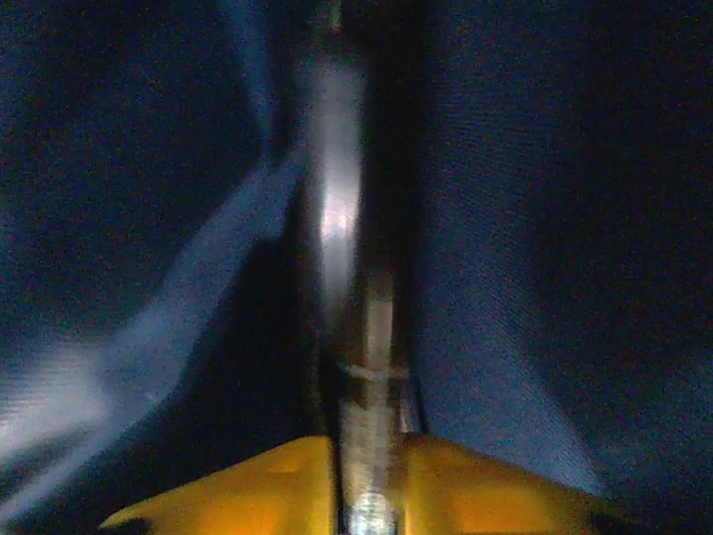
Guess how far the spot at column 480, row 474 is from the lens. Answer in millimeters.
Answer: 73 mm
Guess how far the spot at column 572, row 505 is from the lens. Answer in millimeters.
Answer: 65 mm
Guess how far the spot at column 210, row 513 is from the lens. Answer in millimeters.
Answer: 67 mm
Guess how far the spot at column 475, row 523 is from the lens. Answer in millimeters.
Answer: 66 mm
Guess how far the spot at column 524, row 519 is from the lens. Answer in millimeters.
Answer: 64 mm
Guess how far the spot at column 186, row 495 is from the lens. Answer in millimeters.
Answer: 69 mm
